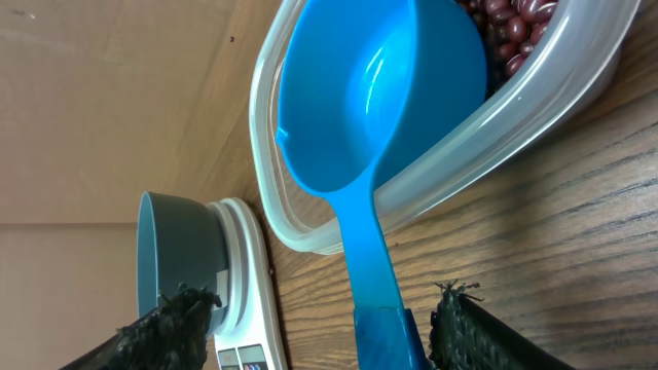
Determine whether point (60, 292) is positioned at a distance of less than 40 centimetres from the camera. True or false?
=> false
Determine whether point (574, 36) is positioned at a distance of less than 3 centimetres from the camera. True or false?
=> false
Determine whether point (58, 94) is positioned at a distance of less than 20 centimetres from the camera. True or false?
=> false
